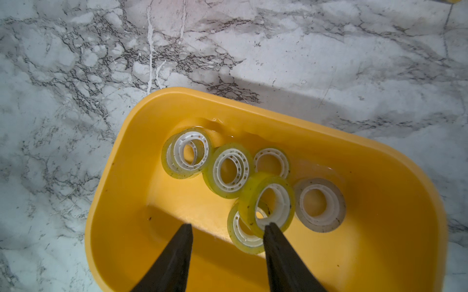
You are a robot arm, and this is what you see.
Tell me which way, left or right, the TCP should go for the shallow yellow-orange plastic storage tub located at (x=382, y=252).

right

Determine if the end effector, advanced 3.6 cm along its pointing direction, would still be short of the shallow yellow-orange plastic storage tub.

no

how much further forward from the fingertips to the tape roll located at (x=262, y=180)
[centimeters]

around 5.4 cm

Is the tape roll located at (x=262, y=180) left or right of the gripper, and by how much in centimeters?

2.8 cm right

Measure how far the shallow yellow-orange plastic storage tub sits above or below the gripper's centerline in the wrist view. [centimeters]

4.7 cm down

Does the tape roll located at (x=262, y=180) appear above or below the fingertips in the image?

above

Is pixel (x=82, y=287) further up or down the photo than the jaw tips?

down

